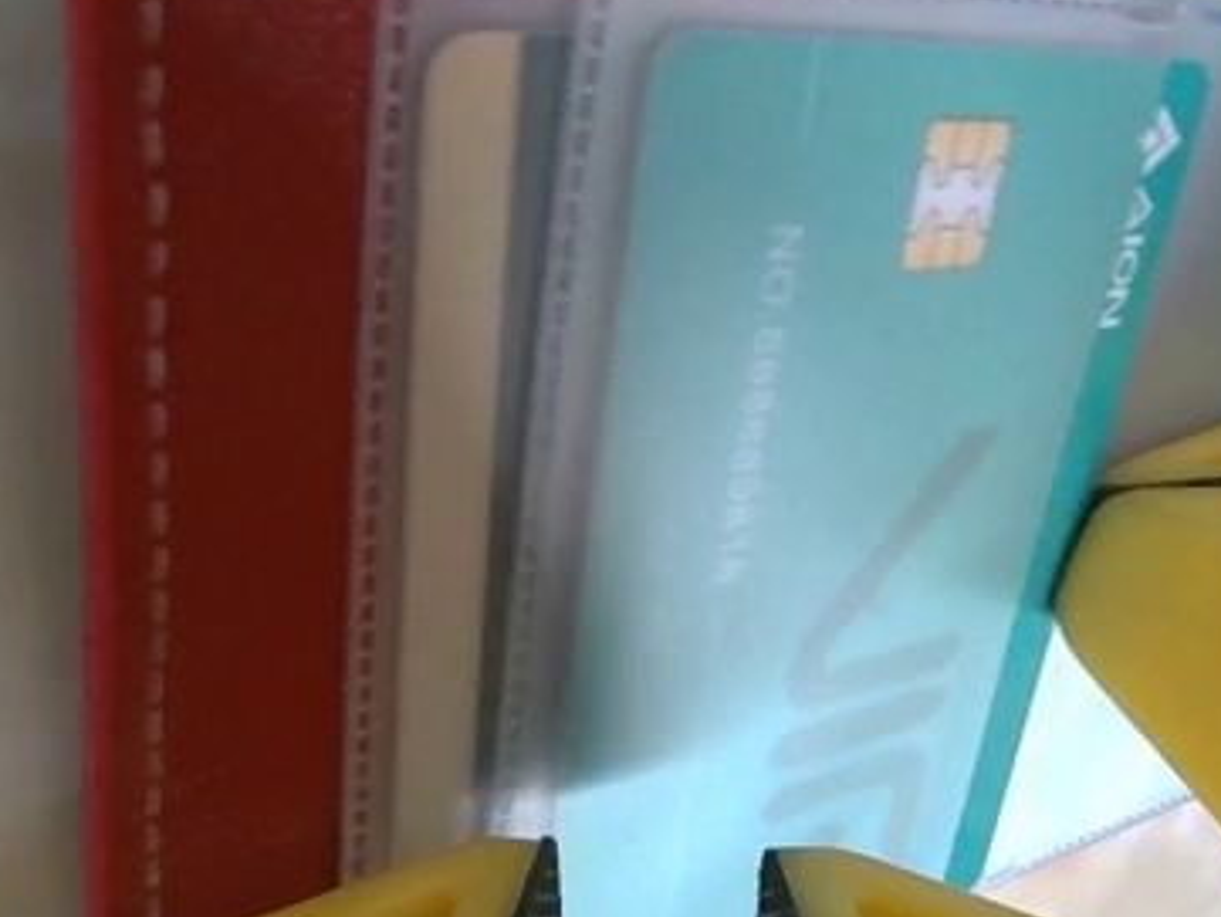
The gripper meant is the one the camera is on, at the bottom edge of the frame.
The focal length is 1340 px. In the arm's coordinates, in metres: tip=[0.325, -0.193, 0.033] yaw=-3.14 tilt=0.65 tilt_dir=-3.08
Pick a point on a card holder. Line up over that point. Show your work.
Card holder: pixel (235, 275)
Where the gripper would land: (570, 816)
Error right in the picture ≈ -0.020 m
Error up in the picture ≈ 0.047 m
Picture right, in the arm's axes = (cos(yaw), sin(yaw)) = (cos(-3.14), sin(-3.14)) = (-1.000, -0.002)
Picture up, in the arm's axes = (-sin(yaw), cos(yaw)) = (0.002, -1.000)
Move = error right * picture right + error up * picture up = -0.020 * (-1.000, -0.002) + 0.047 * (0.002, -1.000) = (0.020, -0.047) m
New position = tip + move = (0.325, -0.193) + (0.020, -0.047) = (0.345, -0.240) m
Length of the move = sqrt(0.020^2 + (-0.047)^2) = 0.051 m
Lined up to begin with (within 0.02 m)? 0.051 >= 0.02, so no
